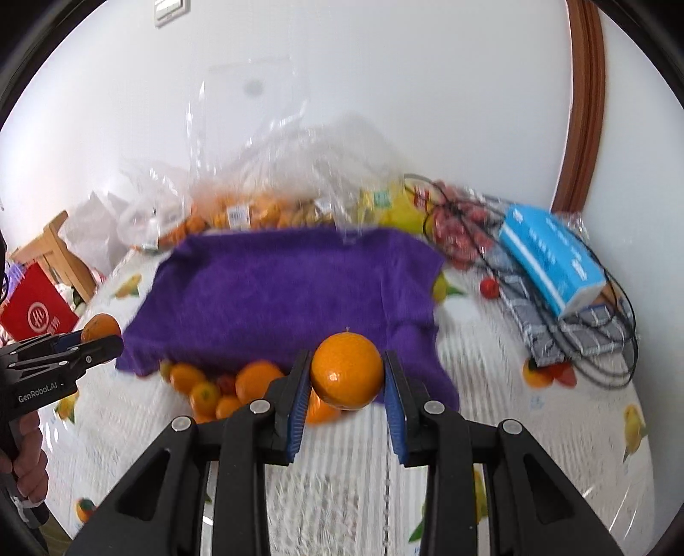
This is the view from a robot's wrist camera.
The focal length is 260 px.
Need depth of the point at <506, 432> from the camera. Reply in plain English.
Around 6.1 cm.

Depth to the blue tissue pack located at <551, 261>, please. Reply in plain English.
Around 24.3 cm.

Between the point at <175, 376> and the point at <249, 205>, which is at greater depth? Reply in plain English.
Farther: the point at <249, 205>

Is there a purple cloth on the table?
Yes, there is.

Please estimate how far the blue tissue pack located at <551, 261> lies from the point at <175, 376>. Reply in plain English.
Straight line: 42.8 cm.

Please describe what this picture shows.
A black gripper with blue-lined fingers is positioned at an orange above a table bearing a purple cloth, assorted small fruits, plastic bags, a blue package and a coiled black cable, while a second hand-held gripper is visible at the left.

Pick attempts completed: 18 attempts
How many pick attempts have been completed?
A total of 18 pick attempts have been completed.

